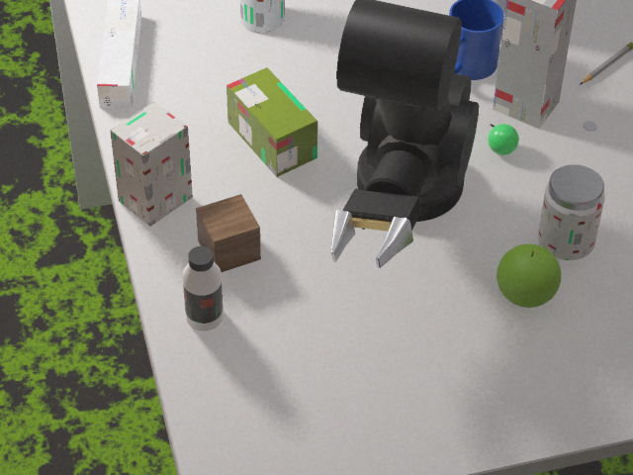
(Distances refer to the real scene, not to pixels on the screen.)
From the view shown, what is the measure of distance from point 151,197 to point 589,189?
561 millimetres

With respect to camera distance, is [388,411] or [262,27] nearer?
[388,411]

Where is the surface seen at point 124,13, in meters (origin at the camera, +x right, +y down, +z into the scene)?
(-0.279, -0.325, 2.366)

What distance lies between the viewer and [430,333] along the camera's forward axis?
2038 mm

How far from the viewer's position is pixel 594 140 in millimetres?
2268

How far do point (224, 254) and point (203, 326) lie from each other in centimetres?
10.3

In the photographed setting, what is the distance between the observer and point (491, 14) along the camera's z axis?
2.336 meters

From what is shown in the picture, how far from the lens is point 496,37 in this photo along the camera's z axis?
2.298 metres

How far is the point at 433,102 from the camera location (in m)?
1.844

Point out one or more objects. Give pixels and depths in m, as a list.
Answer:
- box (272, 122): 2.180 m
- cube (229, 233): 2.062 m

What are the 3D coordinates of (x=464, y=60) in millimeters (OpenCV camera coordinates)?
(210, -251, 2321)

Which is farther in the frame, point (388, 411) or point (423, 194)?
point (423, 194)

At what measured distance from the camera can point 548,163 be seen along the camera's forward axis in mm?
2236

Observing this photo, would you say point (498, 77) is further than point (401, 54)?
Yes

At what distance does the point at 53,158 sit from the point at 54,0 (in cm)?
53.7

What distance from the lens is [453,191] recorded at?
215.4 centimetres

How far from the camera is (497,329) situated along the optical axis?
2045 millimetres

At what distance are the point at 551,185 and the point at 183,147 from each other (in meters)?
0.473
